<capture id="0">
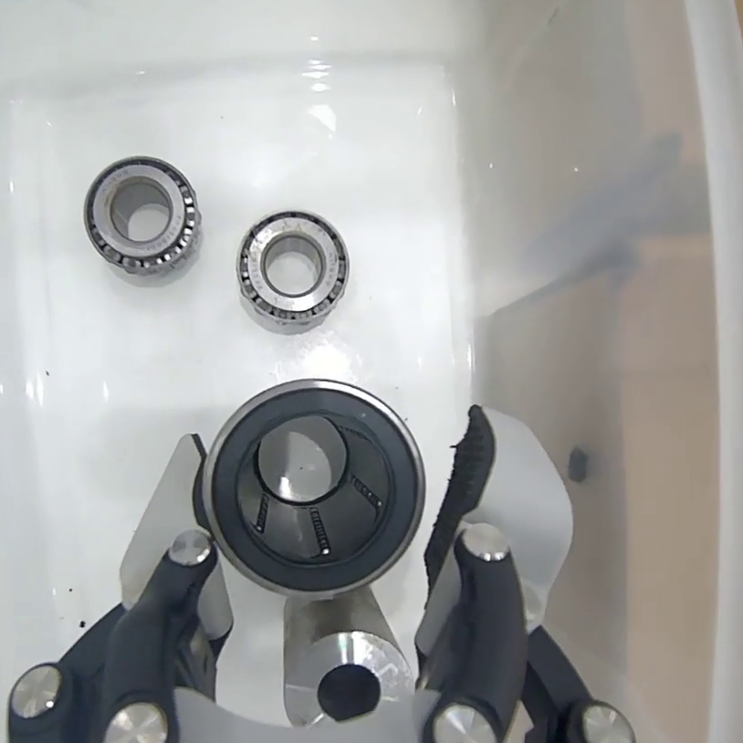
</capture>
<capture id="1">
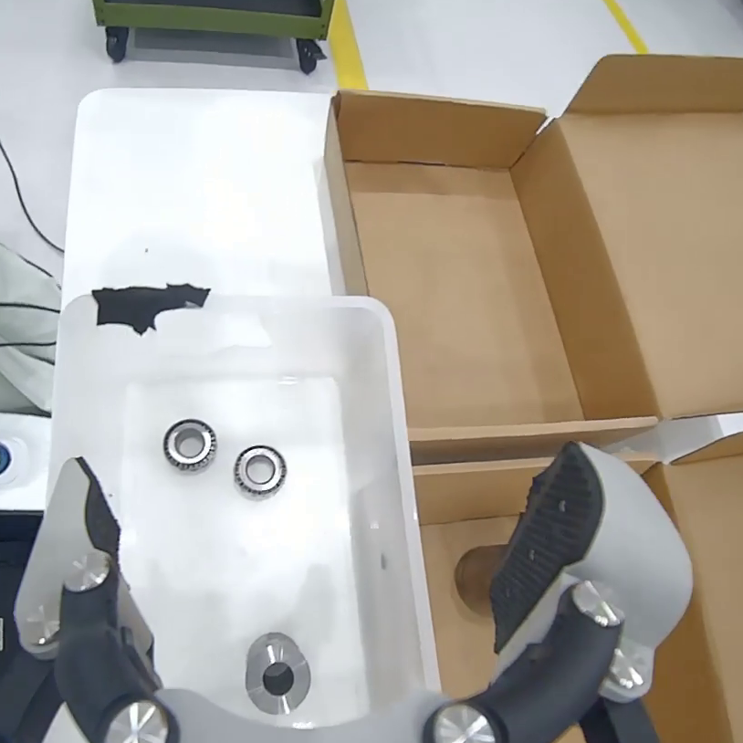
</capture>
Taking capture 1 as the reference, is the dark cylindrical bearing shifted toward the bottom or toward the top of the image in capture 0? Toward the top
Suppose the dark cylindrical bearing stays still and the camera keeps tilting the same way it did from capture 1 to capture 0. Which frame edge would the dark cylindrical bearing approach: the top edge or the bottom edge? The top edge
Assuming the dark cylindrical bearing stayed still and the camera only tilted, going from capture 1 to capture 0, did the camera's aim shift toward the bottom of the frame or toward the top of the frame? Toward the bottom of the frame
